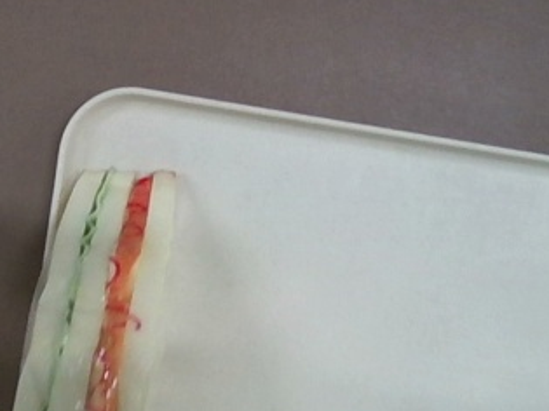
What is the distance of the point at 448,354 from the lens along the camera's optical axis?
0.351 meters

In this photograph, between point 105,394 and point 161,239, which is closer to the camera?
point 105,394

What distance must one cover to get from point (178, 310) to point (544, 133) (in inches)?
7.96

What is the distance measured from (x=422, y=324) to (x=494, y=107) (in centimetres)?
11.4

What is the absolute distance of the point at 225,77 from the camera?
333 millimetres

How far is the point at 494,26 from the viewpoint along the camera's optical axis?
1.135ft

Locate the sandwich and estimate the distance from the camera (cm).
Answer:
(94,333), 27.0 cm

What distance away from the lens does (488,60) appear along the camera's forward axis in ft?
1.136

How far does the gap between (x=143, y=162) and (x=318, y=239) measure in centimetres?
9.4

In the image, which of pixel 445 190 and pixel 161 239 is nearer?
pixel 161 239

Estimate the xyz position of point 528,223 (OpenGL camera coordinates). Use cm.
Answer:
(12.6, -0.9, -35.2)

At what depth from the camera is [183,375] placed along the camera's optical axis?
13.30 inches

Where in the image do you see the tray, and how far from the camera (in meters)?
(457,349), 0.351 meters

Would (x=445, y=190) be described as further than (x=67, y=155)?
Yes

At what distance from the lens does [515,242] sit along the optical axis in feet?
1.153

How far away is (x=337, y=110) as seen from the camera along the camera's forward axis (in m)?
0.340

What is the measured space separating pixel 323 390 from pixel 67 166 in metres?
0.171

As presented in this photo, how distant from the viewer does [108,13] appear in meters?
0.326

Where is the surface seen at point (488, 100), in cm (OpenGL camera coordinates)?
(10.5, 5.2, -34.7)
